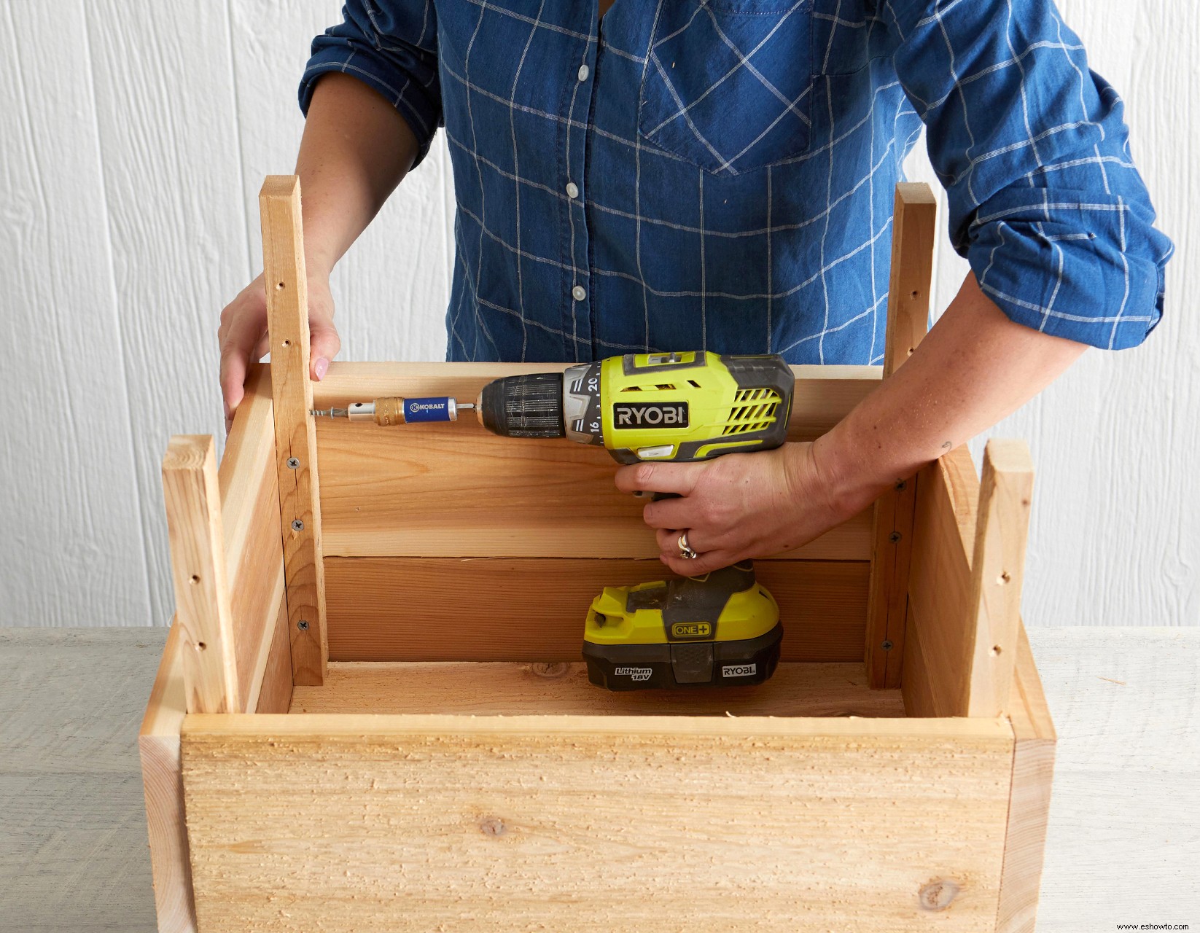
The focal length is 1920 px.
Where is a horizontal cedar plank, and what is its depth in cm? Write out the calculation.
Pixel: (596, 823)
Edge pixels: (189, 823), (1004, 823)
Apparent span = 1004 - 189 = 815 px
Real span: about 42.1 cm
Distance from the camera = focal length * real span / apparent span = 1920 * 42.1 / 815 = 99.2 cm
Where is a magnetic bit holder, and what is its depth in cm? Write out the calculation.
Pixel: (399, 410)
Edge pixels: (311, 412), (474, 407)
Apparent span = sqrt((474 - 311)^2 + (412 - 407)^2) = 163 px
Real span: about 10.4 cm
Distance from the camera = focal length * real span / apparent span = 1920 * 10.4 / 163 = 122.5 cm
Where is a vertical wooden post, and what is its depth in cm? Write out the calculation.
Pixel: (294, 427)
Edge pixels: (276, 176), (312, 682)
Apparent span = sqrt((312 - 276)^2 + (682 - 176)^2) = 507 px
Real span: about 33.3 cm
Distance from the camera = focal length * real span / apparent span = 1920 * 33.3 / 507 = 126.1 cm
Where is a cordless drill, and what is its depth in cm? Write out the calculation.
Pixel: (633, 433)
Edge pixels: (583, 364), (742, 681)
Apparent span = sqrt((742 - 583)^2 + (681 - 364)^2) = 355 px
Real span: about 22.4 cm
Distance from the camera = focal length * real span / apparent span = 1920 * 22.4 / 355 = 121.1 cm
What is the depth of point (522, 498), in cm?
131.0
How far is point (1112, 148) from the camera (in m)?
1.088
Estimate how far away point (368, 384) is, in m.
1.274
